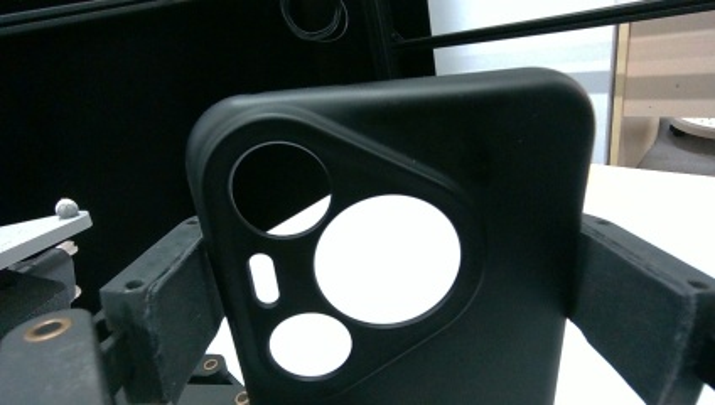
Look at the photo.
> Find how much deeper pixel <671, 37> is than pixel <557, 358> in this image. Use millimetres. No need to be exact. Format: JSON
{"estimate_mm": 996}
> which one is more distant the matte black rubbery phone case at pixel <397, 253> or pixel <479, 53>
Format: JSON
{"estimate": "pixel <479, 53>"}
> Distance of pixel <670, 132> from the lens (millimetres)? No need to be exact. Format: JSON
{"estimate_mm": 1705}
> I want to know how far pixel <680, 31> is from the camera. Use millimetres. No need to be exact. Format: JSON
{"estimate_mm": 1064}
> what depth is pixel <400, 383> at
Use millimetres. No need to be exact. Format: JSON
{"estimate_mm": 86}
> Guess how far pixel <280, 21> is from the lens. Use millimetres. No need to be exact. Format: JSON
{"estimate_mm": 1340}
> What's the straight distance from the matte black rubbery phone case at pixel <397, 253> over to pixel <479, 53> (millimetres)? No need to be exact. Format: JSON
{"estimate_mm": 1652}
